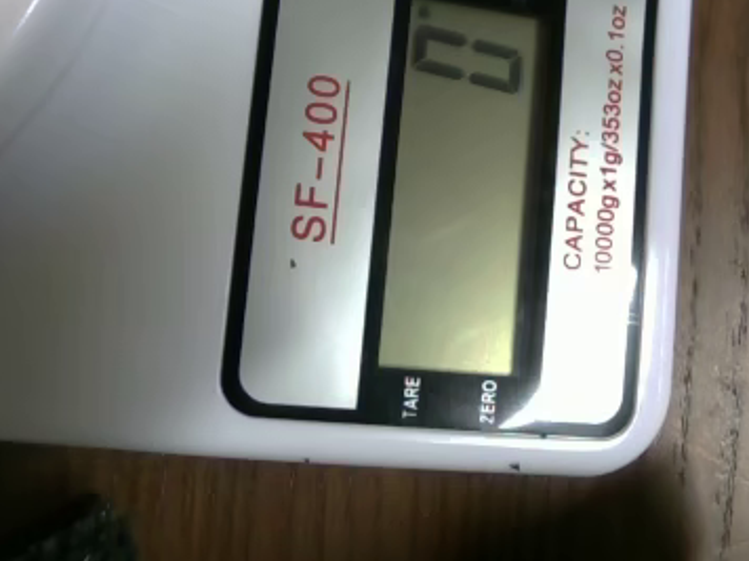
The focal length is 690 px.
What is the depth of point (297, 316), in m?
0.090
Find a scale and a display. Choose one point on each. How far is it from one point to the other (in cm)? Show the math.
Scale: at (228, 188), depth ≈ 8.9 cm
Display: at (466, 162), depth ≈ 9.6 cm
Gap in the image plane ≈ 3.2 cm
Depth gap = 9.6 - 8.9 = 0.7 cm
Straight-line distance = sqrt(gap in the image plane^2 + depth gap^2) = sqrt(3.2^2 + 0.7^2) = 3.3 cm
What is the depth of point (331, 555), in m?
0.108
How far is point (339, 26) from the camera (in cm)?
9.4
